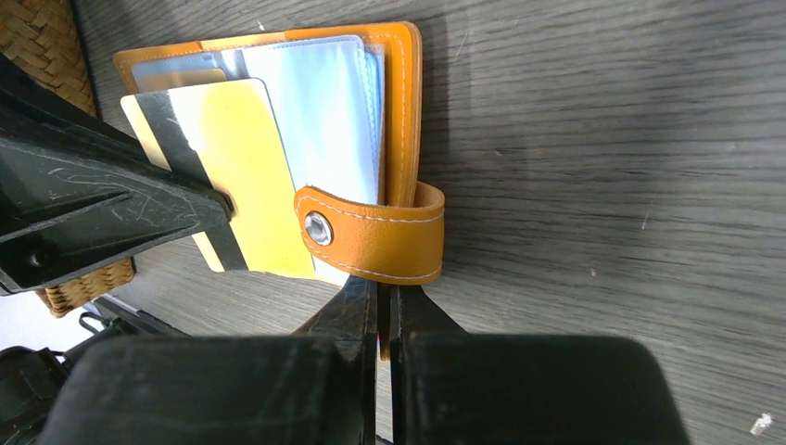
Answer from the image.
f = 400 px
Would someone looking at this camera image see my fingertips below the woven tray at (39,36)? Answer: yes
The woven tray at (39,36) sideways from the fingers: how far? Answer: 173 millimeters to the left
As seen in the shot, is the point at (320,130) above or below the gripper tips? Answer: above
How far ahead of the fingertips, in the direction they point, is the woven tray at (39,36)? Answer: 114 millimeters
